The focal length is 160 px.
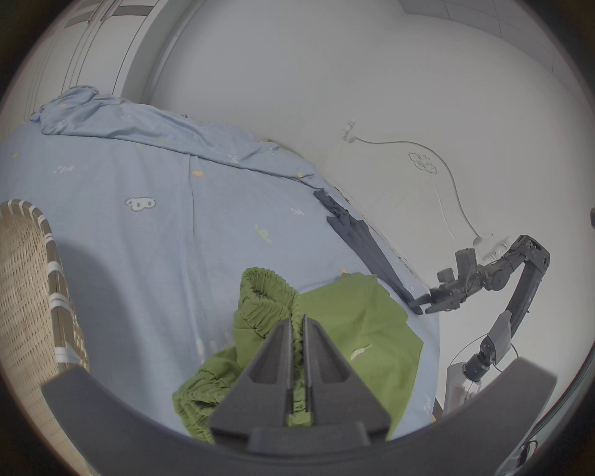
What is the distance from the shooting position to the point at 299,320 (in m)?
0.088

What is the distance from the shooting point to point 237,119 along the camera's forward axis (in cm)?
119.9

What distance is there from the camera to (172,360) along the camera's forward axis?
0.337ft

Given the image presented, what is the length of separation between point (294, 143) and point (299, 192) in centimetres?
131.5

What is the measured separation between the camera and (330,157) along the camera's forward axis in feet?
4.306

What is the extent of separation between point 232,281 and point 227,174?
347mm

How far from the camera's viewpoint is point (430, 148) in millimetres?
753

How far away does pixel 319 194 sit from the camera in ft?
2.512

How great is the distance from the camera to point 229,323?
0.543 ft

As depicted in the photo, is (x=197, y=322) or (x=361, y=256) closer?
(x=197, y=322)

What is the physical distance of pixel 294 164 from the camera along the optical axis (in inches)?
30.35

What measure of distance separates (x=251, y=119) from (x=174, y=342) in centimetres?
168.9

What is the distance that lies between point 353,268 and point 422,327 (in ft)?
1.177

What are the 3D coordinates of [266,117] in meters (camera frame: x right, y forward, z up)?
(-0.297, 1.301, 1.154)

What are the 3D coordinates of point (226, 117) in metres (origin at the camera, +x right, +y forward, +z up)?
(-0.624, 1.141, 1.061)

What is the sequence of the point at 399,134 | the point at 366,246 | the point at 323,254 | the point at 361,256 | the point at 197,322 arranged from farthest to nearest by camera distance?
the point at 399,134
the point at 366,246
the point at 361,256
the point at 323,254
the point at 197,322

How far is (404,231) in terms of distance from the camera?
2.954 feet

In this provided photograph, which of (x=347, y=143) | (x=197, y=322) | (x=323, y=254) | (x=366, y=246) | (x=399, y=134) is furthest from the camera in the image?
(x=347, y=143)

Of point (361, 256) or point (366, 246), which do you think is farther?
point (366, 246)

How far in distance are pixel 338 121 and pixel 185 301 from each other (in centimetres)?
167.3

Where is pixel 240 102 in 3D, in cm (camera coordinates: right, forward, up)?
(-49.7, 108.7, 117.3)

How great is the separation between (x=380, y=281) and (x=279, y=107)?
5.435ft
